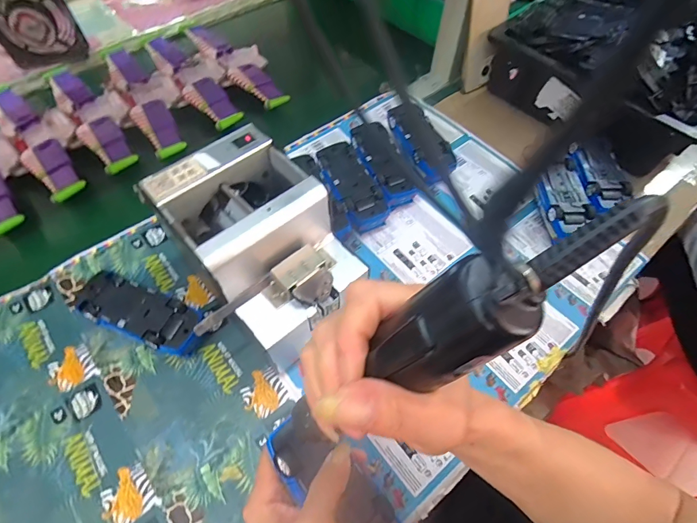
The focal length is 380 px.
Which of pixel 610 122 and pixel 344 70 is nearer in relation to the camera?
pixel 610 122

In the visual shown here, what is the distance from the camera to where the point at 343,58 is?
0.889 metres

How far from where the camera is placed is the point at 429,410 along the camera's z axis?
16.8 centimetres

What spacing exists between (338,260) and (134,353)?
242 millimetres

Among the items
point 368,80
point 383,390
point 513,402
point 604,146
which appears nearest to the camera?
point 383,390

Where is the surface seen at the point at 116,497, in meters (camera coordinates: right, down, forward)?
(-0.205, 0.208, 0.337)

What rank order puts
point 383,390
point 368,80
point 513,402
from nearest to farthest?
point 383,390 → point 513,402 → point 368,80

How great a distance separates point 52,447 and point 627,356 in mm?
1053

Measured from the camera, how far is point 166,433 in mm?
364

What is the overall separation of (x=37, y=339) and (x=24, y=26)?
562 mm

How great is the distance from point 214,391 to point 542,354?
1.122 ft

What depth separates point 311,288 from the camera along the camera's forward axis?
0.346 metres

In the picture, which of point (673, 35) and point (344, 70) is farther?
point (344, 70)

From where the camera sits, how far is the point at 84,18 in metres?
0.772

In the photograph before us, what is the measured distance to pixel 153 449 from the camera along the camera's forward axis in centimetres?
35.6

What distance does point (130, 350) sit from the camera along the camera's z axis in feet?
1.335

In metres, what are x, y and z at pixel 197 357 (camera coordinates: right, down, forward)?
(-0.159, 0.101, 0.402)

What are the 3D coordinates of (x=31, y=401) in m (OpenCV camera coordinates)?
(-0.315, 0.139, 0.379)

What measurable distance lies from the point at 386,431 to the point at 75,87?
724 mm

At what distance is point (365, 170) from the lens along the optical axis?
1.612ft

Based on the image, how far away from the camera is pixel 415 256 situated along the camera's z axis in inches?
18.49

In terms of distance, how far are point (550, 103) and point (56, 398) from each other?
73.3cm

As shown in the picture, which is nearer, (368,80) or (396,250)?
(396,250)
